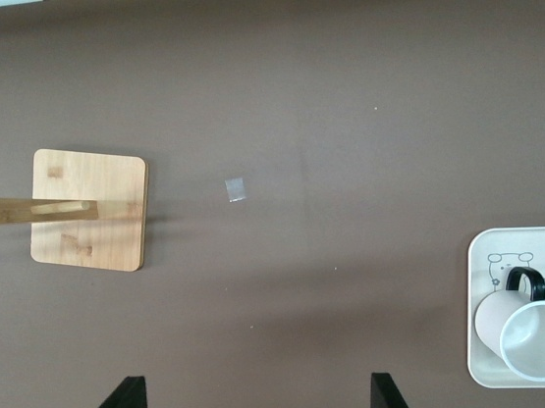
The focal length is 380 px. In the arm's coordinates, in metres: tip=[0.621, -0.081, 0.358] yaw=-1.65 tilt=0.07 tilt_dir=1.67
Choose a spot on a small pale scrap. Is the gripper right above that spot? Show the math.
Small pale scrap: pixel (235, 185)
Going straight down, the gripper lands at: (297, 257)
Offset right in the image ~ -0.084 m
Offset up in the image ~ 0.101 m
Image right, in the arm's axes = (cos(yaw), sin(yaw)) = (cos(-1.65), sin(-1.65)) = (-0.079, -0.997)
Image up, in the arm's axes = (-sin(yaw), cos(yaw)) = (0.997, -0.079)
Move = offset right * image right + offset up * image up = -0.084 * (-0.079, -0.997) + 0.101 * (0.997, -0.079) = (0.107, 0.076) m
Target = tip + move = (0.621, -0.081) + (0.107, 0.076) = (0.728, -0.005) m
Length of the move = sqrt(0.107**2 + 0.076**2) = 0.131 m
Lined up (within 0.02 m)? 0.131 >= 0.02, so no
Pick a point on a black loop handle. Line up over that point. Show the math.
Black loop handle: pixel (538, 284)
Going straight down, the gripper lands at: (297, 257)
Offset right in the image ~ 0.285 m
Offset up in the image ~ -0.024 m
Image right, in the arm's axes = (cos(yaw), sin(yaw)) = (cos(-1.65), sin(-1.65)) = (-0.079, -0.997)
Image up, in the arm's axes = (-sin(yaw), cos(yaw)) = (0.997, -0.079)
Move = offset right * image right + offset up * image up = 0.285 * (-0.079, -0.997) + (-0.024) * (0.997, -0.079) = (-0.046, -0.282) m
Target = tip + move = (0.621, -0.081) + (-0.046, -0.282) = (0.575, -0.363) m
Length of the move = sqrt((-0.046)**2 + (-0.282)**2) = 0.286 m
Lined up before moving (within 0.02 m)? 0.286 >= 0.02, so no
